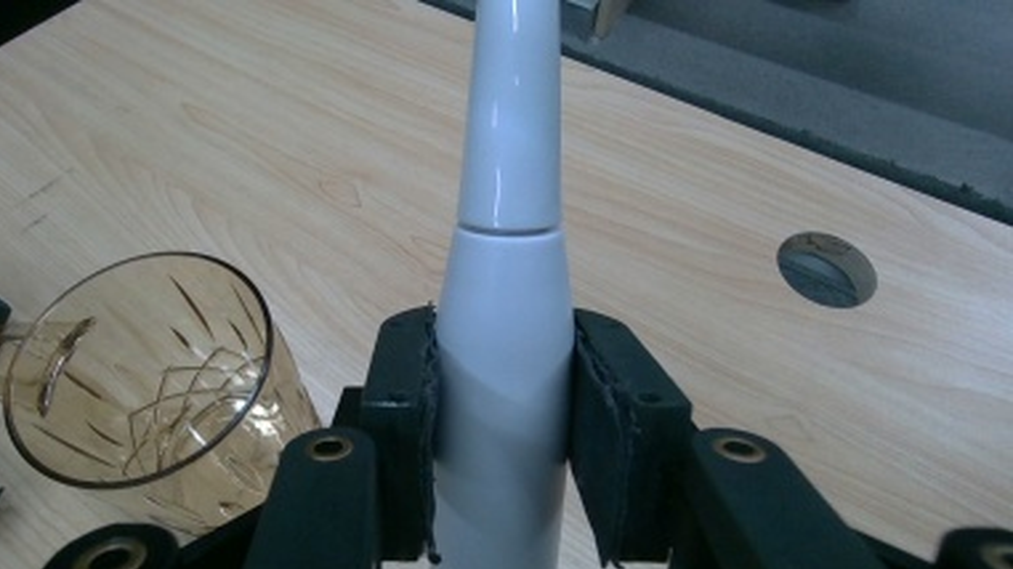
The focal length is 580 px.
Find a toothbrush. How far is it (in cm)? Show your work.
Pixel: (503, 331)
Opposite edges: (437, 317), (572, 320)
Size in pixels = √((572 - 437)² + (320 - 317)²) = 135 px
Physical size ≈ 2.1 cm
Distance from the camera = focal length · physical size / size in pixels = 580 · 2.1 / 135 = 9.0 cm
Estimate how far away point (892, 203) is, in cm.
32.8
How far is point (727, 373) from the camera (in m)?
0.274
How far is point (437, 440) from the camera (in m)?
0.095
